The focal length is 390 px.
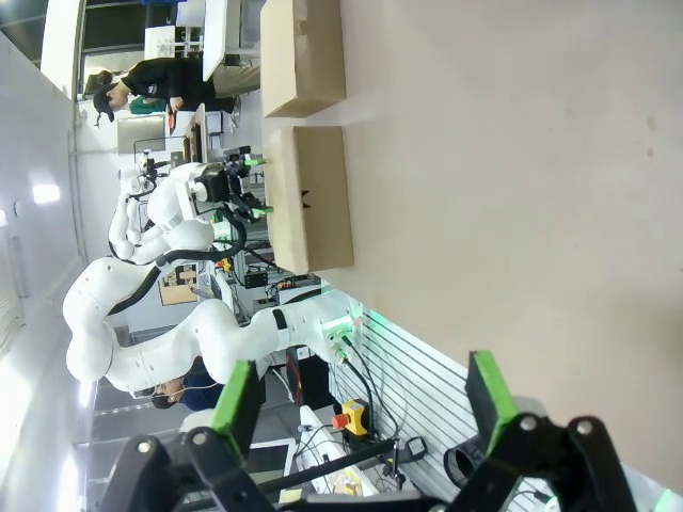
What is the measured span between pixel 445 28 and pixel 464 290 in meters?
0.31

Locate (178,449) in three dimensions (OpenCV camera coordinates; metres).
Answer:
(-0.047, 0.054, 0.095)

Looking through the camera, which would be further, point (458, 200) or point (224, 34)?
point (224, 34)

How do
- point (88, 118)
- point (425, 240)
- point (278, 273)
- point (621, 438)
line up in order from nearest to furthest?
point (621, 438)
point (425, 240)
point (278, 273)
point (88, 118)

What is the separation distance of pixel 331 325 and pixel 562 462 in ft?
2.89

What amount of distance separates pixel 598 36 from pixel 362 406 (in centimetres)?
95.0

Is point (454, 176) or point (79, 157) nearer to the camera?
point (454, 176)

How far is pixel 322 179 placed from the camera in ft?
2.04

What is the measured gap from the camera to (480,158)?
37.7 cm

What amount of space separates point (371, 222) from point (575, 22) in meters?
0.41

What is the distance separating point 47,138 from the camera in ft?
10.84

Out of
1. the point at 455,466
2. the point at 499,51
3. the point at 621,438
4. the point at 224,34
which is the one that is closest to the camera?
the point at 621,438

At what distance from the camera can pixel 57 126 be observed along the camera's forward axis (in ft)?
11.90

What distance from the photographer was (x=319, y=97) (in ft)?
1.92

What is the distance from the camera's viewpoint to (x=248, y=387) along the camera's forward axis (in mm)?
122

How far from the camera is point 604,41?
0.726 ft

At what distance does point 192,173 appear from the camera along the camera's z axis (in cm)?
73.7

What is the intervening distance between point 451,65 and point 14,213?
3610 millimetres

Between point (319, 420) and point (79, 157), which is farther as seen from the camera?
point (79, 157)

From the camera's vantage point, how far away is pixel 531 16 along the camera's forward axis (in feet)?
0.90

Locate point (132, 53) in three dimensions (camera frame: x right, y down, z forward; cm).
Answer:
(-282.4, -282.1, 413.5)

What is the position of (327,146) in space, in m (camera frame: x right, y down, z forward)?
(-0.025, -0.193, 0.621)

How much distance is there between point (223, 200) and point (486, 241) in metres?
0.53
